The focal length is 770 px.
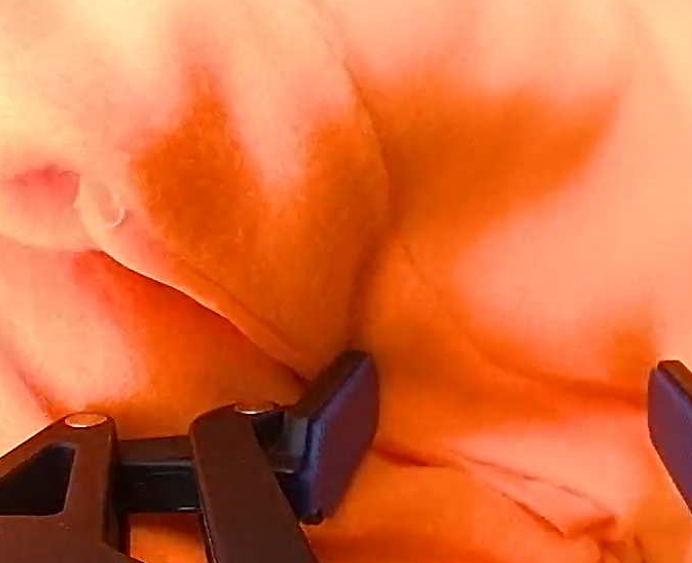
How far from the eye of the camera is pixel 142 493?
3.90 inches

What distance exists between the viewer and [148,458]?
0.327ft

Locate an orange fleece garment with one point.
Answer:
(508,129)

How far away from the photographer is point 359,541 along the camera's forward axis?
0.505 ft

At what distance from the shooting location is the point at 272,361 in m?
0.147
